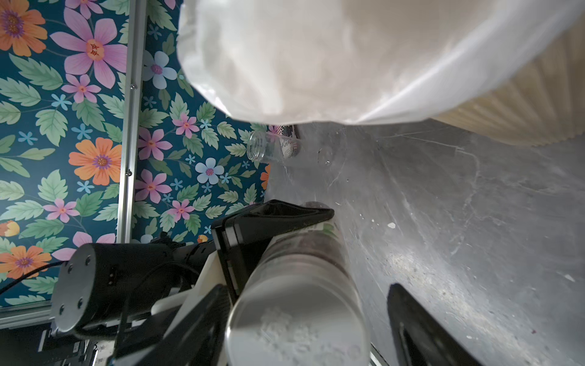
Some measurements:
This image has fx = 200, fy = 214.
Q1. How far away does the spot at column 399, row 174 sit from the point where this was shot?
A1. ~32.6 centimeters

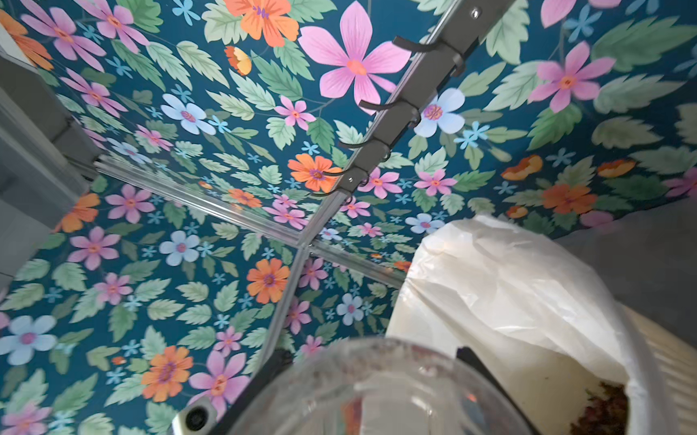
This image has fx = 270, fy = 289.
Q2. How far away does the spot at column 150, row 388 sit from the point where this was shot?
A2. ~65.4 centimeters

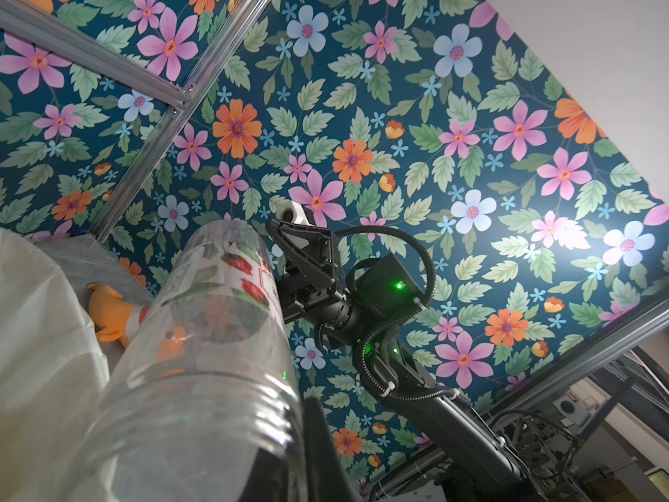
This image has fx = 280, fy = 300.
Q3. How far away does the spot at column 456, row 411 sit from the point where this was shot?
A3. ~36.7 centimeters

